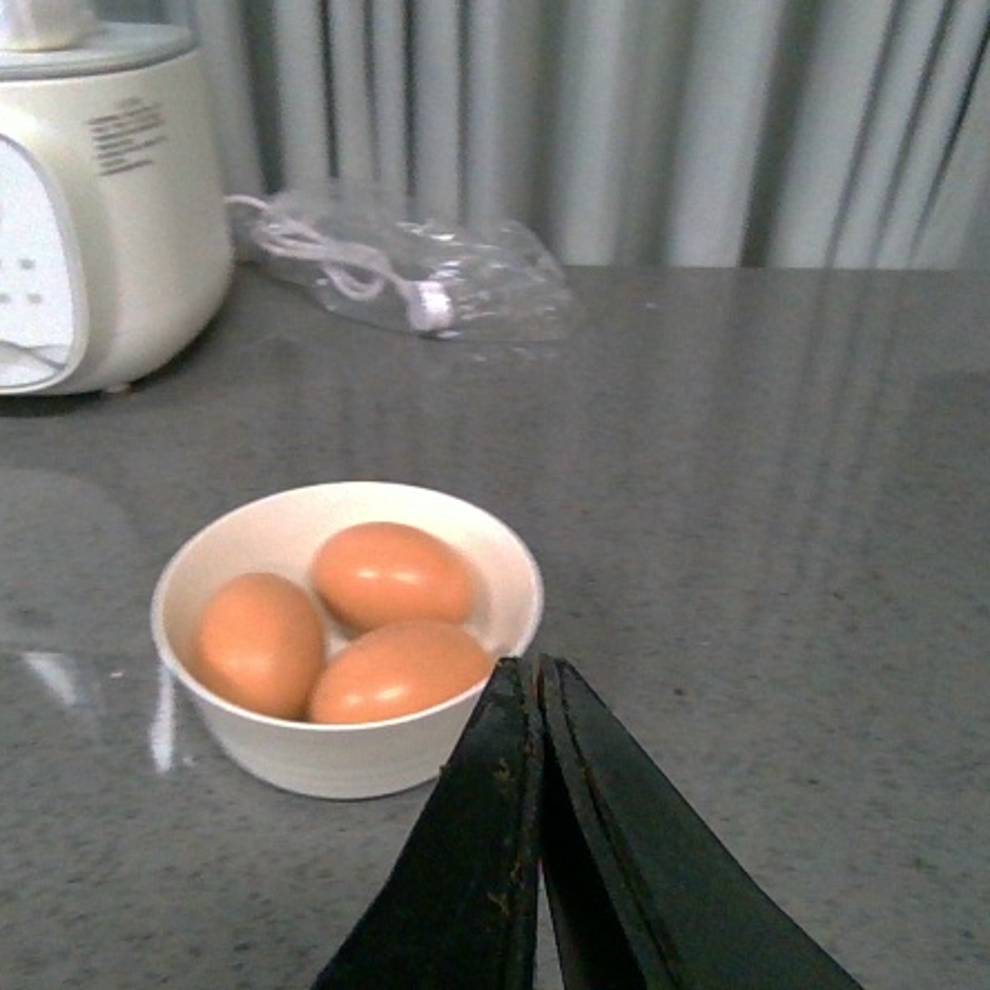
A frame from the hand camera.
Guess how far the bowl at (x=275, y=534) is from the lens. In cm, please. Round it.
around 32 cm
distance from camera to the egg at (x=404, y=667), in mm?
around 251 mm
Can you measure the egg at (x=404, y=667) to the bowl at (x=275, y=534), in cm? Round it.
around 9 cm
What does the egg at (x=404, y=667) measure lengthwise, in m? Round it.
around 0.05 m
